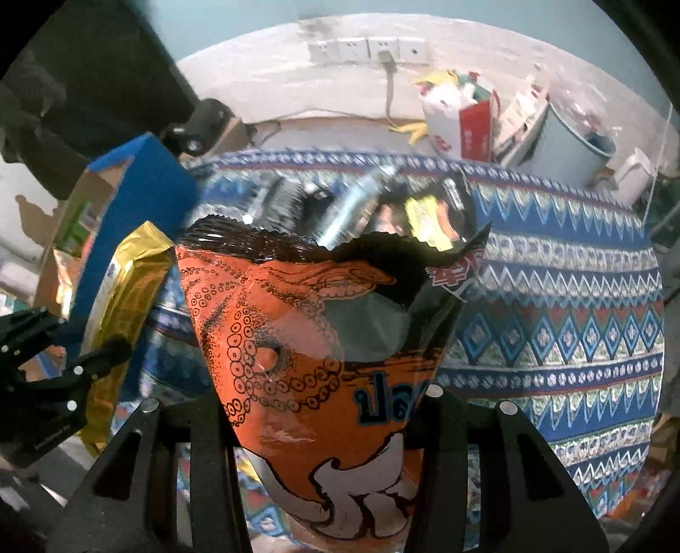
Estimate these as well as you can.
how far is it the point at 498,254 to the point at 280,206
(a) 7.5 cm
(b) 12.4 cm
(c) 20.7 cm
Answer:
(c) 20.7 cm
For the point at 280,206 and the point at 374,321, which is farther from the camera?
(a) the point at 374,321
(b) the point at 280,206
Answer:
(b) the point at 280,206
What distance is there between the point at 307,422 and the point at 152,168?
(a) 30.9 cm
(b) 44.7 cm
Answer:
(a) 30.9 cm
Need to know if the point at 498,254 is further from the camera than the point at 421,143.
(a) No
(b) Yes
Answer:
(a) No
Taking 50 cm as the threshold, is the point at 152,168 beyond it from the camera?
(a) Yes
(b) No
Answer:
(b) No
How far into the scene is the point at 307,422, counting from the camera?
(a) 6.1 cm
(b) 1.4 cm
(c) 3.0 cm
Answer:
(a) 6.1 cm
